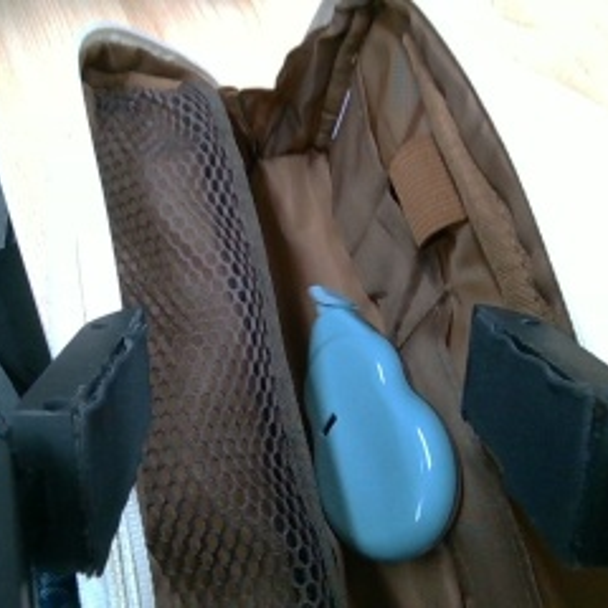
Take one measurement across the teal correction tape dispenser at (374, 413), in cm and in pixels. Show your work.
Real span ≈ 8.1 cm
Edge pixels: (353, 305), (404, 558)
Span in pixels = √((404 - 353)² + (558 - 305)²) = 258 px
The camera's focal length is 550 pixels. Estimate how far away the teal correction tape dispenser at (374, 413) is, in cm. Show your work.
Distance = focal length × real span / span in pixels = 550 × 8.1 / 258 = 17.3 cm
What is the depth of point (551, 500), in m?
0.075
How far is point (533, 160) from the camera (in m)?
0.230
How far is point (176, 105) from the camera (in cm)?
17.4
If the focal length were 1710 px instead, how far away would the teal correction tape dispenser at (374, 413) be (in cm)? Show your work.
Distance = focal length × real span / span in pixels = 1710 × 8.1 / 258 = 53.7 cm
